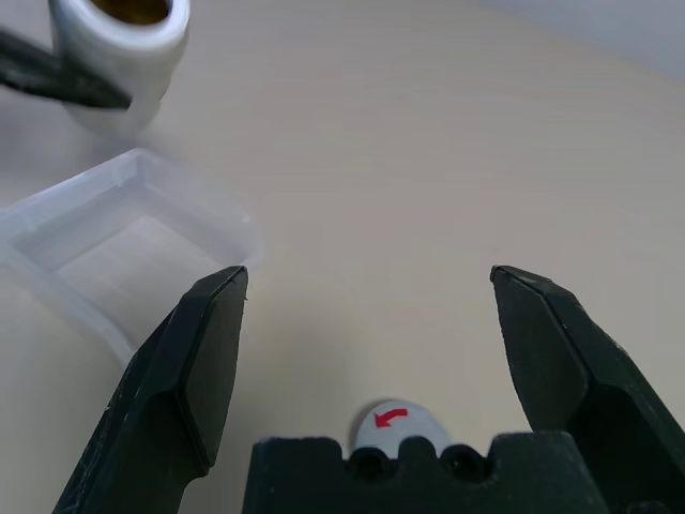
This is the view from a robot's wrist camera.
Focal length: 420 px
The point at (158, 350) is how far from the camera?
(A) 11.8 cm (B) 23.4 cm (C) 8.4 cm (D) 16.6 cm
C
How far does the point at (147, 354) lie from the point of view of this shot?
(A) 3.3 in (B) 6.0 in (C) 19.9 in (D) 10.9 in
A
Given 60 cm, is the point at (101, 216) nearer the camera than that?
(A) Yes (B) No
A
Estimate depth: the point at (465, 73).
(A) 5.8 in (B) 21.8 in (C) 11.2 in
B
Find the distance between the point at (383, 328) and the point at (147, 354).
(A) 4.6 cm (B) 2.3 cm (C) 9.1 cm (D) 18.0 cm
D
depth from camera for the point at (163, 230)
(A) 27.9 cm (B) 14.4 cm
A
